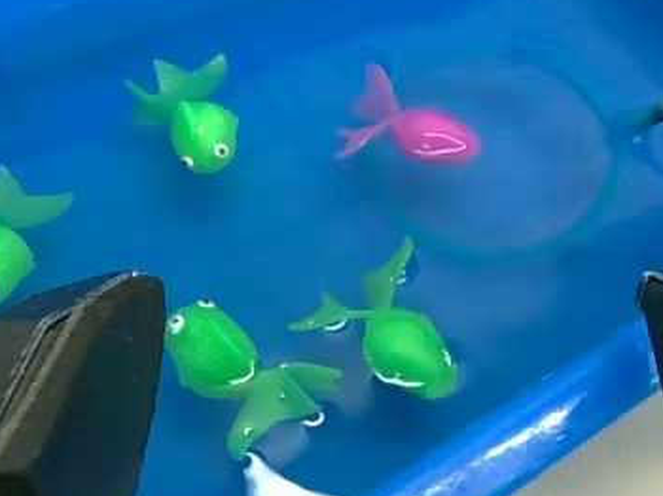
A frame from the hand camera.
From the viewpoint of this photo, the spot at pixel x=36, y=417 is 2.5 inches away.
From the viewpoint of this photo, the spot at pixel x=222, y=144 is 7.6 inches away.
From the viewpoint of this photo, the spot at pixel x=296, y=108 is 8.6 inches away.
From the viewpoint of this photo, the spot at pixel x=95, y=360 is 2.9 inches away.
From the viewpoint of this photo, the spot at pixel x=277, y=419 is 6.4 inches away.
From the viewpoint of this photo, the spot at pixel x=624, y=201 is 8.1 inches away.
